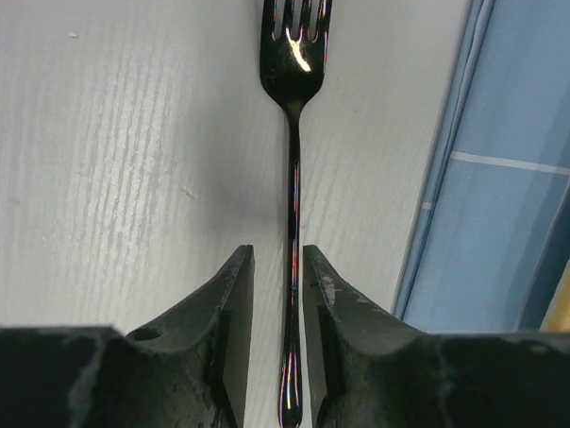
How far forward must the end effector still travel before its fingertips come level with the fork near <292, 49>?
5.0 cm
How much left-right adjustment before the fingers are lined up with the fork near <292, 49>?
0.5 cm to the right
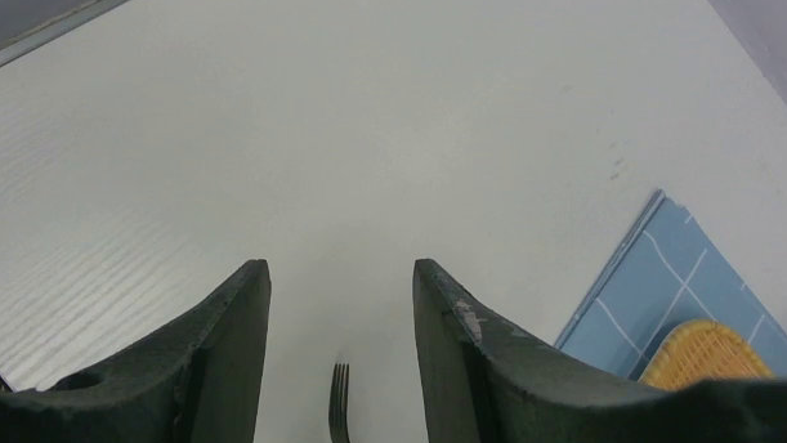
How far forward must the end effector still travel before its fingertips come level with the woven plate near <705, 352>?
11.0 cm
How much left-right adjustment before the fingers are lined up with the woven plate near <705, 352>?
29.6 cm to the right
